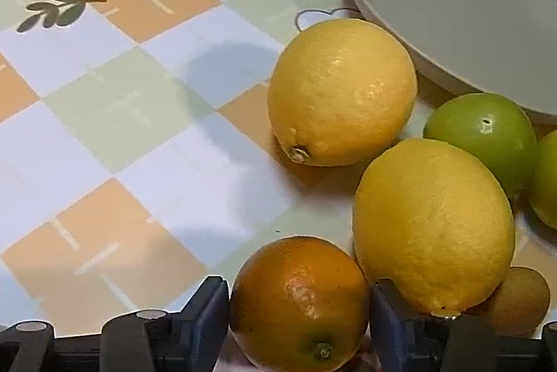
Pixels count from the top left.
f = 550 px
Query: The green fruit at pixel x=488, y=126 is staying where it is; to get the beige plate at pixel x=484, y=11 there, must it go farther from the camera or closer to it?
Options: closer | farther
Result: closer
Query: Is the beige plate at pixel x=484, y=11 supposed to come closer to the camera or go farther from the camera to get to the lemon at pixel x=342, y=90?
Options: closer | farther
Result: closer
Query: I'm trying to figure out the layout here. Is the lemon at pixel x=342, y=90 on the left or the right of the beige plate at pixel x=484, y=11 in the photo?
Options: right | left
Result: left
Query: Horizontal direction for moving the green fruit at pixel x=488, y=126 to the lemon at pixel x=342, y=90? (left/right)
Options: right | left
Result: left
